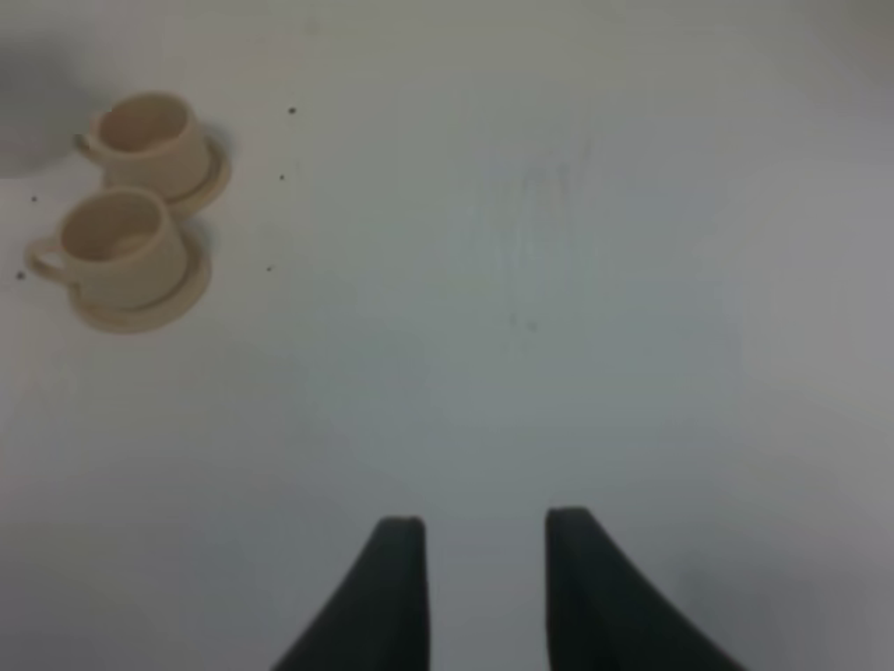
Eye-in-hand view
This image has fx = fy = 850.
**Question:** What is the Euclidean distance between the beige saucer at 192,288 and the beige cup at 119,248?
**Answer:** Roughly 45 millimeters

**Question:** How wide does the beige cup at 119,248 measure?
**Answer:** Roughly 60 millimeters

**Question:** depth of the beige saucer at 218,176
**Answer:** Roughly 495 millimeters

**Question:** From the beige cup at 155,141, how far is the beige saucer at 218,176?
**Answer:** Roughly 38 millimeters

